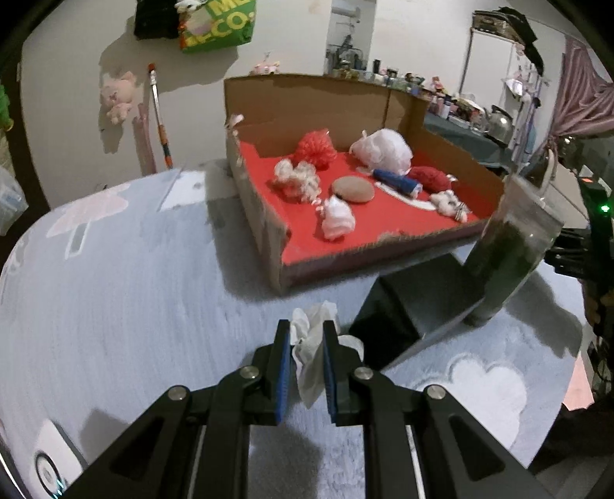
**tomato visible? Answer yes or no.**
No.

**Report the depth value at pixel [108, 174]. A rough figure will do.**
0.94 m.

**what's the real distance the crumpled white tissue at [311, 348] to pixel [333, 399]
A rough figure will do.**
0.05 m.

